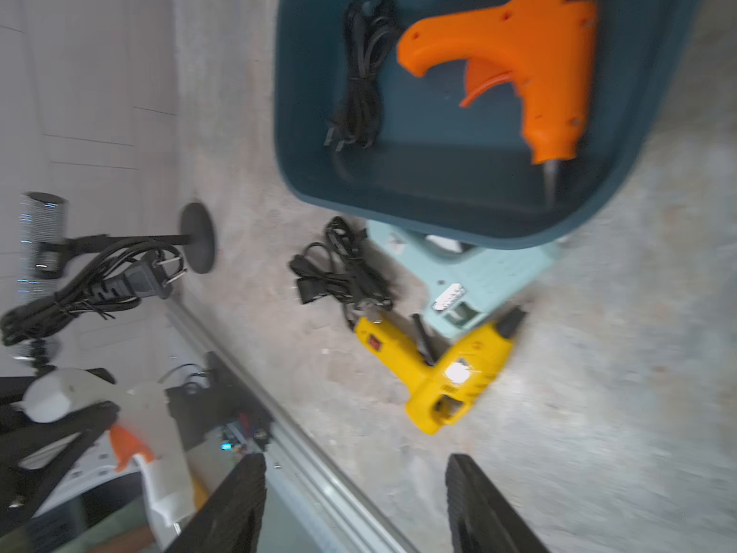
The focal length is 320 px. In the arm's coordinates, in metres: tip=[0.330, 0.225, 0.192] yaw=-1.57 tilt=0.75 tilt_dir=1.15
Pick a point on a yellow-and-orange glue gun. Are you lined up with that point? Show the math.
Yellow-and-orange glue gun: at (527, 42)
Spot straight below the gripper: (514, 329)
Error right in the picture: about 0.001 m
Error up in the picture: about 0.155 m
Picture right, in the arm's axes = (cos(yaw), sin(yaw)) = (cos(-1.57), sin(-1.57)) = (0.001, -1.000)
Picture up, in the arm's axes = (-sin(yaw), cos(yaw)) = (1.000, 0.001)
Move = error right * picture right + error up * picture up = 0.001 * (0.001, -1.000) + 0.155 * (1.000, 0.001) = (0.155, -0.001) m
New position = tip + move = (0.330, 0.225) + (0.155, -0.001) = (0.485, 0.224) m
Length of the move = sqrt(0.155^2 + (-0.001)^2) = 0.155 m
Lined up (within 0.02 m)? 0.155 >= 0.02, so no
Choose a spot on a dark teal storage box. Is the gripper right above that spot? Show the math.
Dark teal storage box: at (445, 177)
Spot straight below the gripper: (514, 329)
Error right in the picture: about -0.059 m
Error up in the picture: about 0.100 m
Picture right, in the arm's axes = (cos(yaw), sin(yaw)) = (cos(-1.57), sin(-1.57)) = (0.001, -1.000)
Picture up, in the arm's axes = (-sin(yaw), cos(yaw)) = (1.000, 0.001)
Move = error right * picture right + error up * picture up = -0.059 * (0.001, -1.000) + 0.100 * (1.000, 0.001) = (0.100, 0.059) m
New position = tip + move = (0.330, 0.225) + (0.100, 0.059) = (0.430, 0.284) m
Length of the move = sqrt(0.100^2 + 0.059^2) = 0.116 m
Lined up (within 0.02 m)? 0.116 >= 0.02, so no
